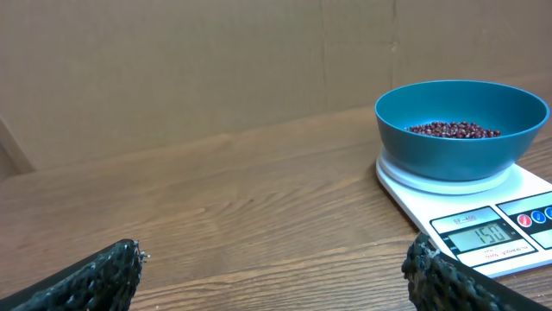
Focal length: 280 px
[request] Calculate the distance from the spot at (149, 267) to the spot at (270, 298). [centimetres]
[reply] 15.1 centimetres.
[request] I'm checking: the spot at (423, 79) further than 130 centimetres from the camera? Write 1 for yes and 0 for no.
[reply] 0
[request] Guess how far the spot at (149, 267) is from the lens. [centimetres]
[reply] 31.9 centimetres.
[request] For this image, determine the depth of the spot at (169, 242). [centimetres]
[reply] 34.9 centimetres.
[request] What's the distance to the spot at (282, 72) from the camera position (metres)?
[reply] 0.575 metres.
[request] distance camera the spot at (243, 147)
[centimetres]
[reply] 54.6 centimetres.
